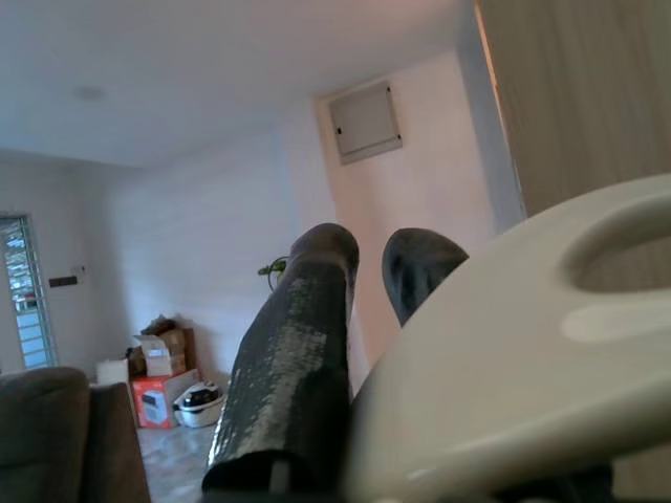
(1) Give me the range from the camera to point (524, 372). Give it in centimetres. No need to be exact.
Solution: approx. 7 centimetres
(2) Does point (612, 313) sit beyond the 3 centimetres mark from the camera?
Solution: yes
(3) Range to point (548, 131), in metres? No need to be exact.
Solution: approx. 0.86 metres
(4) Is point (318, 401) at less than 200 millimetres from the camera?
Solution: yes
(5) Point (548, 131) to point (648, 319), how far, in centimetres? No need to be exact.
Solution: approx. 92 centimetres
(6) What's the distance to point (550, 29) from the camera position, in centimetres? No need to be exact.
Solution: approx. 87 centimetres
